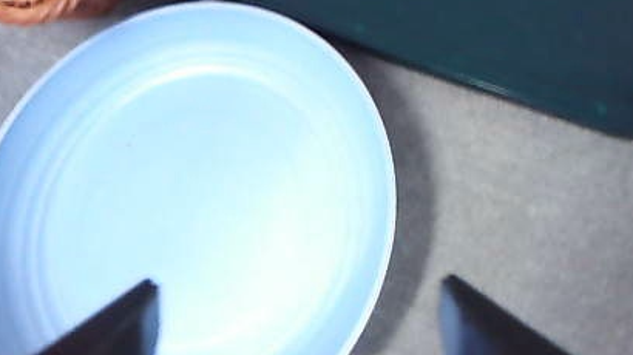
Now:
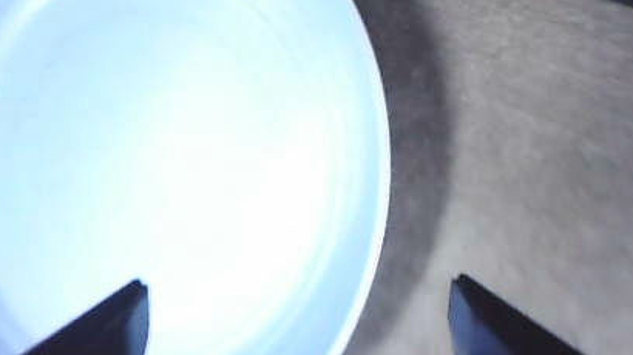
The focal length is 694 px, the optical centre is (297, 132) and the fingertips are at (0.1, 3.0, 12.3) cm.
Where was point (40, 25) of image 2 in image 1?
[126, 115]
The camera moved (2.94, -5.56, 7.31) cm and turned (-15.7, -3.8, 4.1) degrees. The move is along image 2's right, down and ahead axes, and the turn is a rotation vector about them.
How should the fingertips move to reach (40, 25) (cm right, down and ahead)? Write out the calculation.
Match in image 1: (126, 115)
Lens distortion: small
Without the rotation = (126, 115) rotated by (15.7, 3.8, -4.1) degrees = (160, -68)
Parallax in x = 160 - 40 = 120 px
Pixels from centre = 160 - 297 = -137 px
Depth = (focal length · move right - pixels from centre · move ahead) / parallax = (694 · 2.94 - (-137) · 7.31) / 120 = (2040.36 - (-1001.47)) / 120 = 3041.83 / 120 = 25.3 cm
Right of the camera = (x - centre x) · depth / focal length = (40 - 297) · 25.3 / 694 = -9.4 cm
Down from the camera = (y - centre y) · depth / focal length = (25 - 132) · 25.3 / 694 = -3.9 cm
Offset = (right, down, depth) - fingertips = (-9.4, -3.9, 25.3) - (0.1, 3.0, 12.3) = (-9.5, -6.9, 13.0) cm
Would the fingertips close on that exact spot? no
